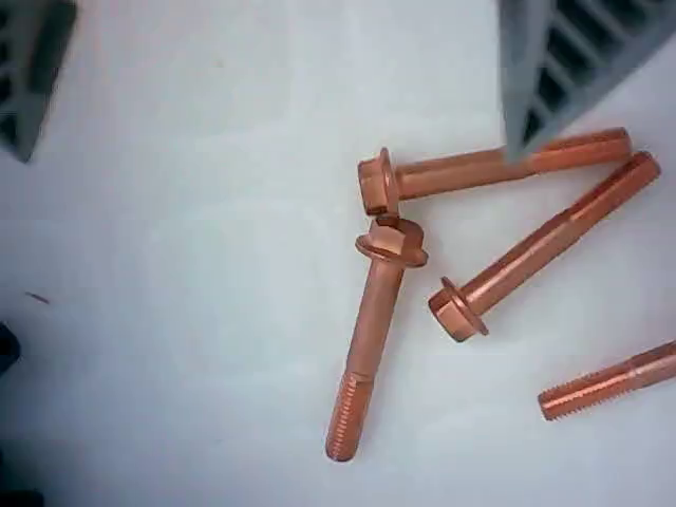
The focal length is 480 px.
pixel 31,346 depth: 26.4 centimeters.
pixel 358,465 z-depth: 25.7 centimeters.
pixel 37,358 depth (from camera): 26.3 centimeters.
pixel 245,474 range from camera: 25.6 centimeters.
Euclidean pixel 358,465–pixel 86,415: 14.9 centimeters.
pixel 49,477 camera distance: 25.3 centimeters.
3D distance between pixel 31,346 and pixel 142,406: 6.9 centimeters.
